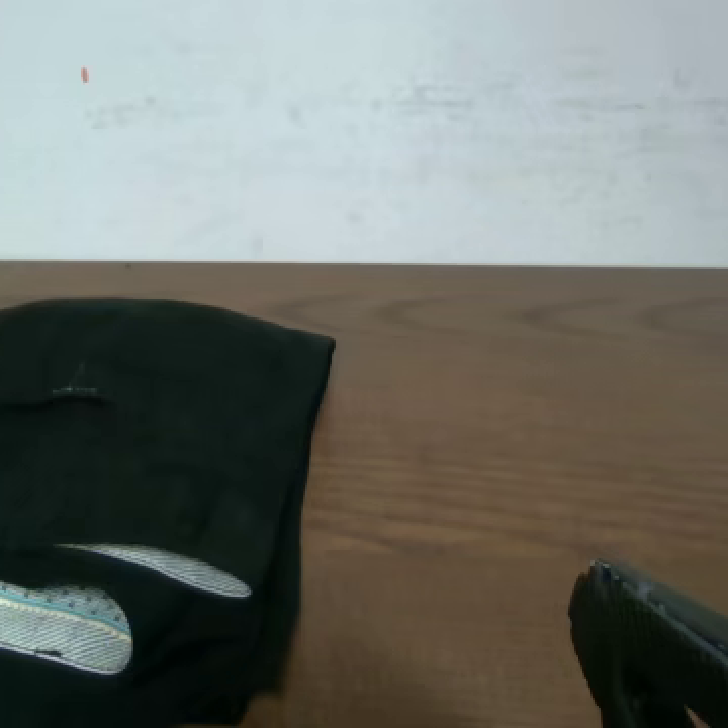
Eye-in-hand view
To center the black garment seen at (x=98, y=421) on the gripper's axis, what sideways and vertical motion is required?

The sideways and vertical offset from the gripper's axis to the black garment seen at (x=98, y=421) is 8.2 centimetres to the left and 9.4 centimetres down.

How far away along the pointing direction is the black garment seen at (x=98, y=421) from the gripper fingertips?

About 20.6 centimetres along the axis.

